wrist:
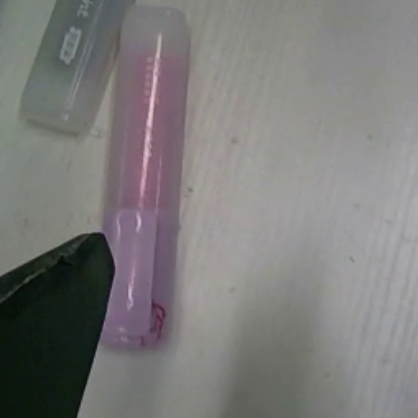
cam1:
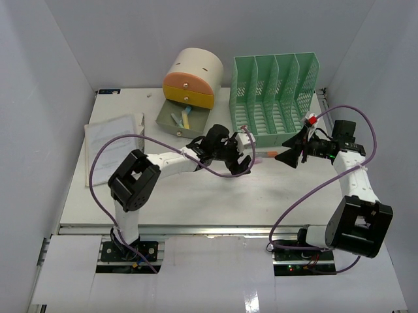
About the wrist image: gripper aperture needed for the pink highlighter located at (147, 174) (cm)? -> 2.4
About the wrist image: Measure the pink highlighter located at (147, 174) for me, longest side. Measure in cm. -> 11.8
